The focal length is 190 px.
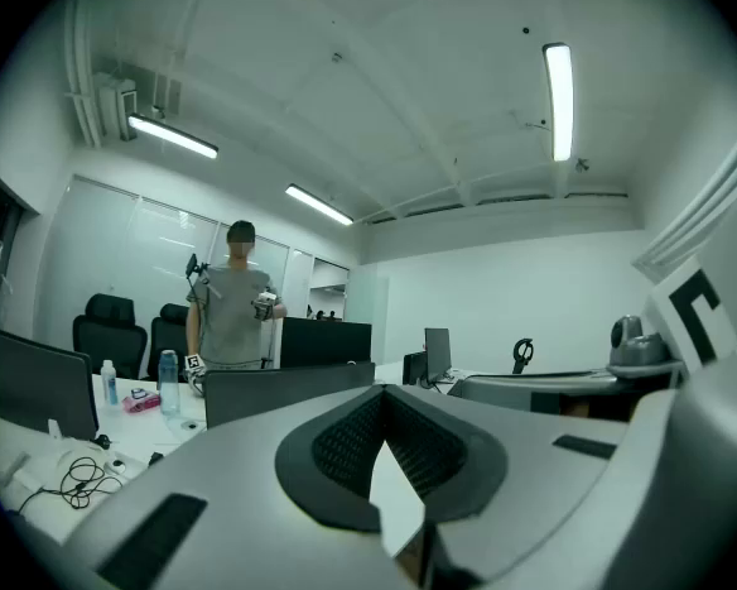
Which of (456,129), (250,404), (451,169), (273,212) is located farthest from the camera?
(273,212)

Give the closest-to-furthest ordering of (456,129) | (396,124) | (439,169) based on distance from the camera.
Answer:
1. (456,129)
2. (396,124)
3. (439,169)

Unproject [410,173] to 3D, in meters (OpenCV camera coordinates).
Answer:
(0.654, -1.935, 2.677)

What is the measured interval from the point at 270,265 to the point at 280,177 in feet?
5.144

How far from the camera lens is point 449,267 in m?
2.870

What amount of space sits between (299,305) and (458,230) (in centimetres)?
293.2

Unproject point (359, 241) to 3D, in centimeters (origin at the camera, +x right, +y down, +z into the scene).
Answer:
(-21.9, -119.9, 420.8)

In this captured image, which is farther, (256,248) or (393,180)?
(393,180)

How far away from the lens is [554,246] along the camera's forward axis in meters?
1.863

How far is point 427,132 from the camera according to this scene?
5.525 feet

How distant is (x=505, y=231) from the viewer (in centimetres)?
236.7

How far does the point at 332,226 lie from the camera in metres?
3.674

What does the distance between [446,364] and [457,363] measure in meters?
1.274

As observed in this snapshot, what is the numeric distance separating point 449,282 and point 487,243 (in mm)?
847

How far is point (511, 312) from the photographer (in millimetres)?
2142

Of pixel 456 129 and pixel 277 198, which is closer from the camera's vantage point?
pixel 456 129

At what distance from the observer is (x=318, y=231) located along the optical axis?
3427 millimetres

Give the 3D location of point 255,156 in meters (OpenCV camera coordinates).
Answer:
(-1.882, -2.256, 2.471)

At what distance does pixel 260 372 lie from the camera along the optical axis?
1.992 ft

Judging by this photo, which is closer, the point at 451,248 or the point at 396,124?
the point at 396,124

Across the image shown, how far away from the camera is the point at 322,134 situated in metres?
2.137

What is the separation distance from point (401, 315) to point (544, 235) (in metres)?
2.548

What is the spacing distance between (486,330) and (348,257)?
291.2 cm
